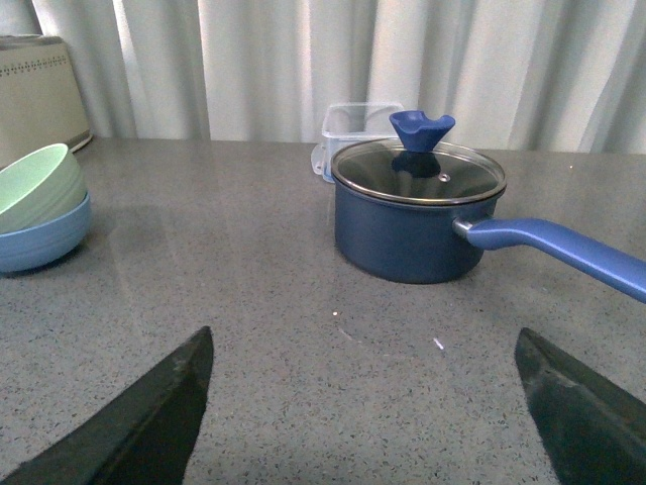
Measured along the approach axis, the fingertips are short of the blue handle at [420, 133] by 294mm.
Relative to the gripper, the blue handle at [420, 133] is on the right.
